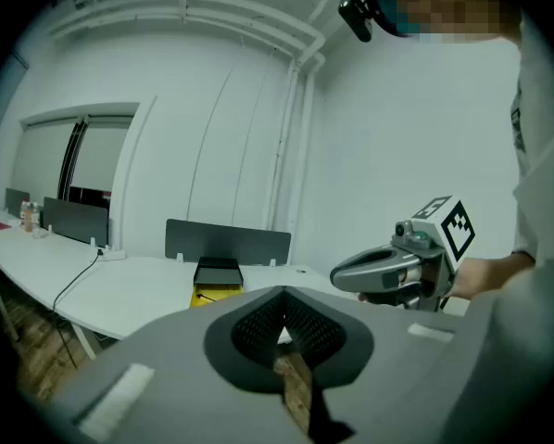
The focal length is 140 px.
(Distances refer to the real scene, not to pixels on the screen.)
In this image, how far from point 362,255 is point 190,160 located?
1052 mm

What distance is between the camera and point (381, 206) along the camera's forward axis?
2.177 feet

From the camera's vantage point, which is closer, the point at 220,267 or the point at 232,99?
the point at 220,267

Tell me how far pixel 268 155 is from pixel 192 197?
63.0 centimetres

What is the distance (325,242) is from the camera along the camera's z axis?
1.003 metres

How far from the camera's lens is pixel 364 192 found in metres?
0.766

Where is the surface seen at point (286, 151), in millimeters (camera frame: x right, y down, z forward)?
(77, -578, 1065)

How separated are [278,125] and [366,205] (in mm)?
878

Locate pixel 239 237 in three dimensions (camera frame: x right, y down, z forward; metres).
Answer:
(-0.236, 0.100, 0.863)

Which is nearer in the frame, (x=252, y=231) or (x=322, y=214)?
(x=252, y=231)

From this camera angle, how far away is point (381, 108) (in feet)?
2.110

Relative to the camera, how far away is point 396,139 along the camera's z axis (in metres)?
0.580

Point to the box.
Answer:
(214, 285)

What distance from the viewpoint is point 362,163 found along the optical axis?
0.789 meters

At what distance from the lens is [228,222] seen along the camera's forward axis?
37.44 inches

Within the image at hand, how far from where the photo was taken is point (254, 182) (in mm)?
992

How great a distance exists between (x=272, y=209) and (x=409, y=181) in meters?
0.843

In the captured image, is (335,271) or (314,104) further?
(314,104)
